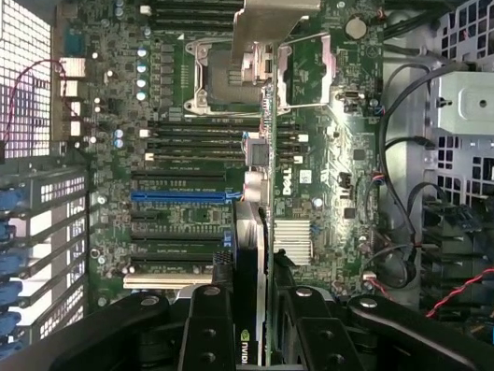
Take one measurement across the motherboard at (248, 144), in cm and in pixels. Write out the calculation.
Real span ~ 28.9 cm
Edge pixels: (76, 144), (374, 144)
Span in pixels = 374 - 76 = 298 px
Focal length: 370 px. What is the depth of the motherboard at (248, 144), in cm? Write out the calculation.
Depth = focal length * real span / span in pixels = 370 * 28.9 / 298 = 35.9 cm
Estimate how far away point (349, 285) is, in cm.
36.5
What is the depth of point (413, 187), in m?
0.38
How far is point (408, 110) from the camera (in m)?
0.38
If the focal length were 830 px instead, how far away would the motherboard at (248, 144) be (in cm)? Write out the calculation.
Depth = focal length * real span / span in pixels = 830 * 28.9 / 298 = 80.5 cm
